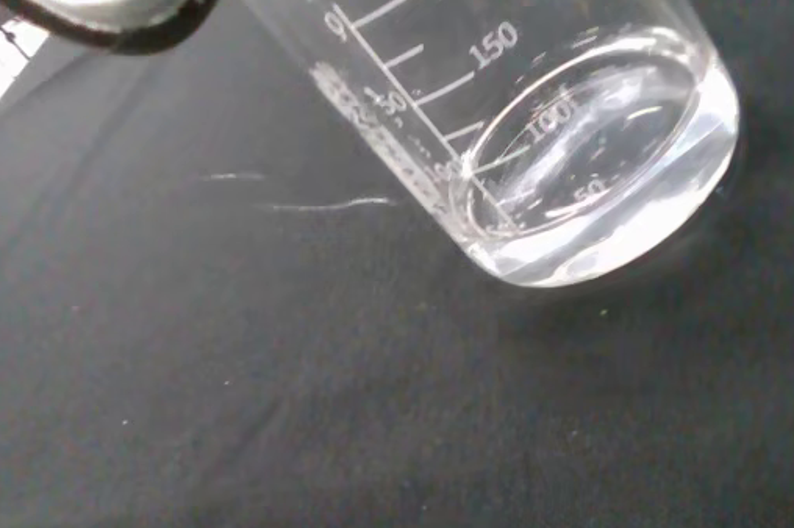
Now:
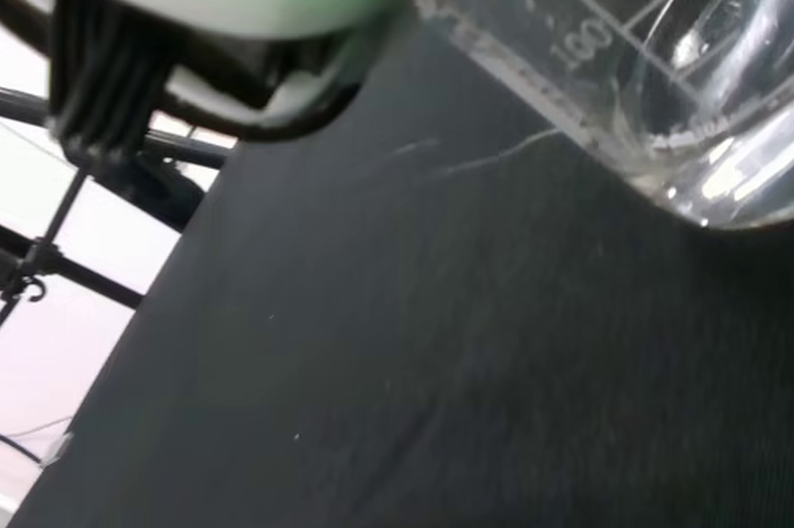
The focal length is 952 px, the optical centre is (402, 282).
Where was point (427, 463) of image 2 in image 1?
[275, 450]
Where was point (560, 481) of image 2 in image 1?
[396, 468]
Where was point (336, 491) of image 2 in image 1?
[180, 468]
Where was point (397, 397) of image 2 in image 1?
[239, 396]
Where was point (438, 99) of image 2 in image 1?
[257, 137]
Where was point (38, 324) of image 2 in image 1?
out of view
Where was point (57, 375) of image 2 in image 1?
out of view
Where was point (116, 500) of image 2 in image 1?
out of view
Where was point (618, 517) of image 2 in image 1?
[442, 493]
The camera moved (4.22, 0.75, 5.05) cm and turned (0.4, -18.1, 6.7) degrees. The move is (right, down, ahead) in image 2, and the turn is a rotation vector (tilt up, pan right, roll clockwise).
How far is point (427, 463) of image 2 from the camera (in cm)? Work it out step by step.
In image 1: (275, 450)
Lens distortion: small
With the camera's turn undone = (275, 450) rotated by (-0.4, 18.1, -6.7) degrees = (599, 455)
Parallax in x = 599 - 427 = 172 px
Pixels from centre = 599 - 402 = 197 px
Depth = (focal length · move right - pixels from centre · move ahead) / parallax = (952 · 4.22 - 197 · 5.05) / 172 = (4017.44 - 994.85) / 172 = 3022.59 / 172 = 17.6 cm
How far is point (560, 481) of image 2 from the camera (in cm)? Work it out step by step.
In image 1: (396, 468)
Lens distortion: small
With the camera's turn undone = (396, 468) rotated by (-0.4, 18.1, -6.7) degrees = (730, 466)
Parallax in x = 730 - 560 = 170 px
Pixels from centre = 730 - 402 = 328 px
Depth = (focal length · move right - pixels from centre · move ahead) / parallax = (952 · 4.22 - 328 · 5.05) / 170 = (4017.44 - 1656.4) / 170 = 2361.04 / 170 = 13.9 cm
